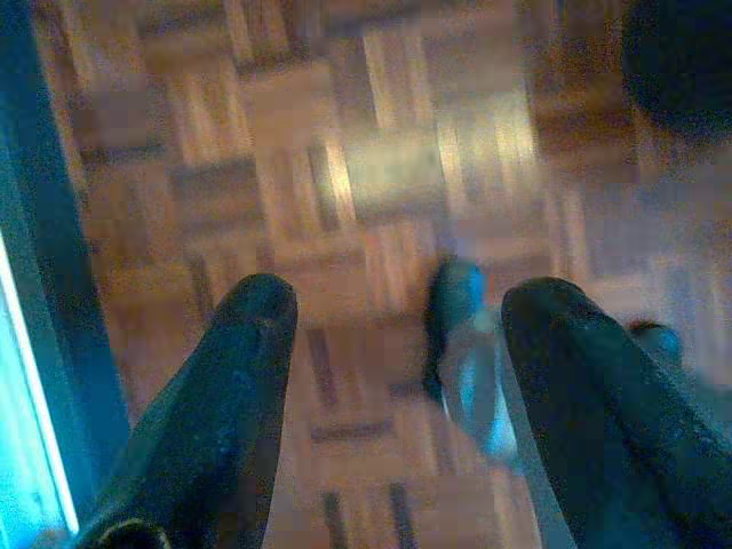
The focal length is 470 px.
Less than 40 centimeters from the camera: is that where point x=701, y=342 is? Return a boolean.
false
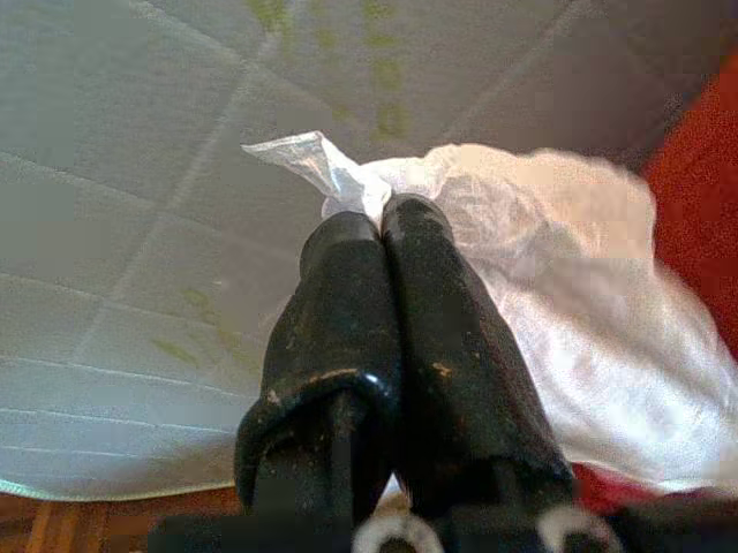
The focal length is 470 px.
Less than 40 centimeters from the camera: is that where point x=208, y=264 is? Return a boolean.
true
